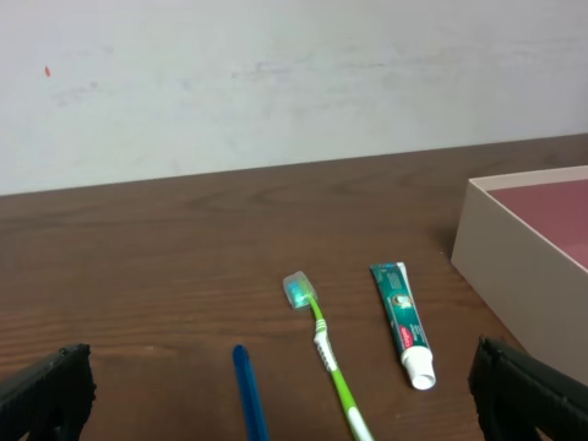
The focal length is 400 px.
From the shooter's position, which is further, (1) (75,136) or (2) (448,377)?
(1) (75,136)

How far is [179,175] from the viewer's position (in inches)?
24.32

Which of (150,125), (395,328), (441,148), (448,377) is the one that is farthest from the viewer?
(441,148)

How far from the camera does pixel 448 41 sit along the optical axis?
586 millimetres

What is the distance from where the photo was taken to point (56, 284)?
395 mm

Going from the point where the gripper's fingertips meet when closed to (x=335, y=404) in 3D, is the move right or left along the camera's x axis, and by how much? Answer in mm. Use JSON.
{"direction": "right", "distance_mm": 34}

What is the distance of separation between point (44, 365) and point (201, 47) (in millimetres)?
532

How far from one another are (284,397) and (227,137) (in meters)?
0.418

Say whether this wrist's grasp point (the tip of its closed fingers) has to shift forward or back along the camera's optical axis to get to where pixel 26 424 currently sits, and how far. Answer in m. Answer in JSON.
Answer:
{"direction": "back", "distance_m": 0.026}

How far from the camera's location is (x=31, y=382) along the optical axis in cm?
7.0

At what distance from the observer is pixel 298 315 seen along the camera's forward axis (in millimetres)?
350

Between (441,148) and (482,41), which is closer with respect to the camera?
(482,41)

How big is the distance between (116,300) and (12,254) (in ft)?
0.581

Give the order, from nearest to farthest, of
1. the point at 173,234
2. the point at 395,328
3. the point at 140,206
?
the point at 395,328 < the point at 173,234 < the point at 140,206

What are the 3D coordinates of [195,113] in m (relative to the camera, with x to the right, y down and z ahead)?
(-0.145, -0.157, 0.574)

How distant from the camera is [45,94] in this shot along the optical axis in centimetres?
52.7

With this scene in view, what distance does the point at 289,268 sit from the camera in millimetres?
407

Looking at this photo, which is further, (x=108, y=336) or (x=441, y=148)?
(x=441, y=148)

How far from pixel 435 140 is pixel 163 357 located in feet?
1.781

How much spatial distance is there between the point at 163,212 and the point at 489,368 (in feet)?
1.581

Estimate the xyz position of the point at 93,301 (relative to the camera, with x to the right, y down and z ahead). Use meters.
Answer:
(-0.193, 0.078, 0.371)

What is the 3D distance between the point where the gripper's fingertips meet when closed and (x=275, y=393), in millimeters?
210

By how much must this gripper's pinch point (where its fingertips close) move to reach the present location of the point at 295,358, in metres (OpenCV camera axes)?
(0.007, 0.074, 0.216)

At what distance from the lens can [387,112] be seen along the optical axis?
2.050ft

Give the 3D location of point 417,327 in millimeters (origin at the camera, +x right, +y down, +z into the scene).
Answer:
(94, 82, 308)

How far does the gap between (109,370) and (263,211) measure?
0.880 ft

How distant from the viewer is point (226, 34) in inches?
20.88
